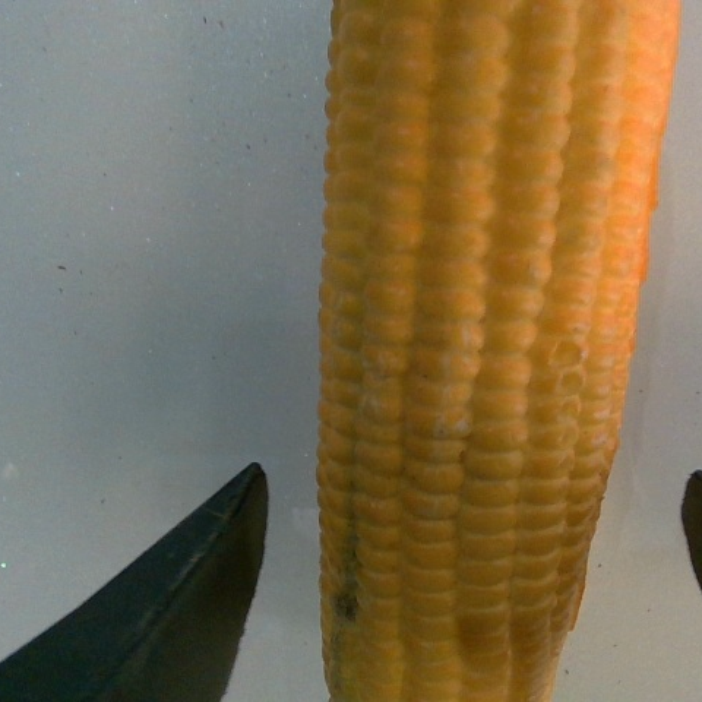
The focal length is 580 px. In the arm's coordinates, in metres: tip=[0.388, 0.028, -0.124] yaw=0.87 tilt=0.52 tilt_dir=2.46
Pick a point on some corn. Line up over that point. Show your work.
Corn: pixel (496, 125)
Spot straight below the gripper: (473, 488)
Offset right in the image ≈ -0.001 m
Offset up in the image ≈ 0.050 m
Image right, in the arm's axes = (cos(yaw), sin(yaw)) = (cos(0.87), sin(0.87)) = (0.645, 0.764)
Image up, in the arm's axes = (-sin(yaw), cos(yaw)) = (-0.764, 0.645)
Move = offset right · image right + offset up · image up = -0.001 · (0.645, 0.764) + 0.050 · (-0.764, 0.645) = (-0.039, 0.031) m
Goal = tip + move = (0.388, 0.028) + (-0.039, 0.031) = (0.349, 0.059) m
Distance to move = √((-0.039)² + 0.031²) = 0.050 m
Lined up before moving (within 0.02 m)? 0.050 ≥ 0.02, so no
